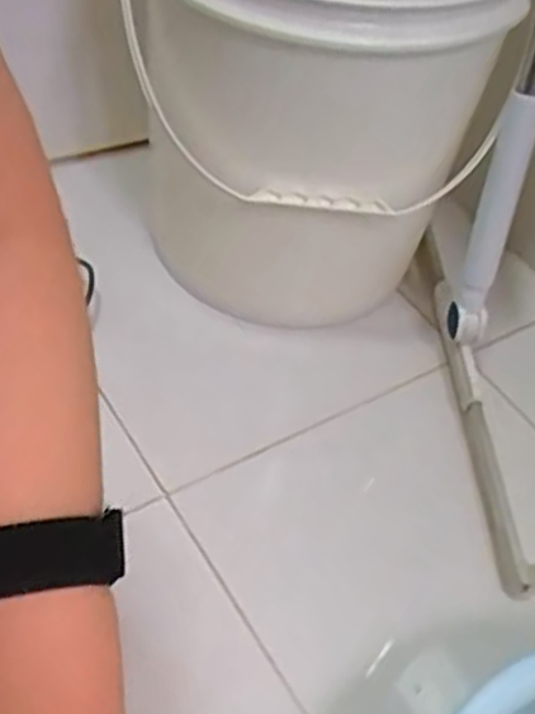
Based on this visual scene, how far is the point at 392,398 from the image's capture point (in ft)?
2.366

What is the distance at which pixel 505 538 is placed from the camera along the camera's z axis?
63.9 cm

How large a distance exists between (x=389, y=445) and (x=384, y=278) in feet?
0.608

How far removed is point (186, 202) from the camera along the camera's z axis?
693mm

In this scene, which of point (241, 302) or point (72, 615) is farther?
point (241, 302)

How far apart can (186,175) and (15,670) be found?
1.540 ft

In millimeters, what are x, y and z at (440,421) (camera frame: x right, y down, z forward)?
(136, 50, 698)

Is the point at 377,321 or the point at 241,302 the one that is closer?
the point at 241,302

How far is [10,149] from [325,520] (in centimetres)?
48.1

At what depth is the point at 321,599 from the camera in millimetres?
657

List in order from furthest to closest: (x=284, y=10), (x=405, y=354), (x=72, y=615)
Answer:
(x=405, y=354) → (x=284, y=10) → (x=72, y=615)

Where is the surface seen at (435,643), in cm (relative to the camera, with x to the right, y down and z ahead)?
(11.7, 20.0, 62.7)

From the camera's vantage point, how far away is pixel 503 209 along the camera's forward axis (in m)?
0.768

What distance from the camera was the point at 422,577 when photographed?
64.6 cm

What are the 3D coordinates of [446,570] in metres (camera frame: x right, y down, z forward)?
(0.128, 0.152, 0.641)

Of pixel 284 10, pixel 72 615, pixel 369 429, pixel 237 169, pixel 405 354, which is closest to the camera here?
pixel 72 615

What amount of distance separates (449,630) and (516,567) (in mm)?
65

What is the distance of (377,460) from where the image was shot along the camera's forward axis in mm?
684

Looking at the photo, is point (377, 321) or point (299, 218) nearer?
point (299, 218)

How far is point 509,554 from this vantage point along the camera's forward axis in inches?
24.82

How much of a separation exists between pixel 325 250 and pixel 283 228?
4.0cm

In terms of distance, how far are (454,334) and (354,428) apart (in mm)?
122

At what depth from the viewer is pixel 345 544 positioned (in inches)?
26.31
